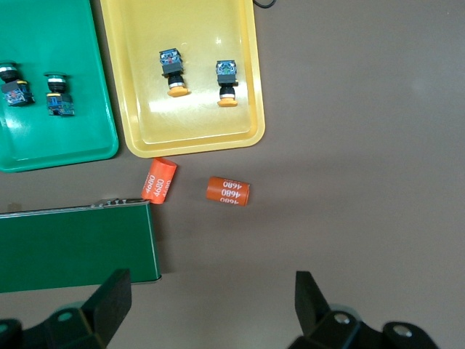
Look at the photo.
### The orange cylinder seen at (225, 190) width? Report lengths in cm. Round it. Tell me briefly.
The orange cylinder seen at (225, 190) is roughly 4 cm across.

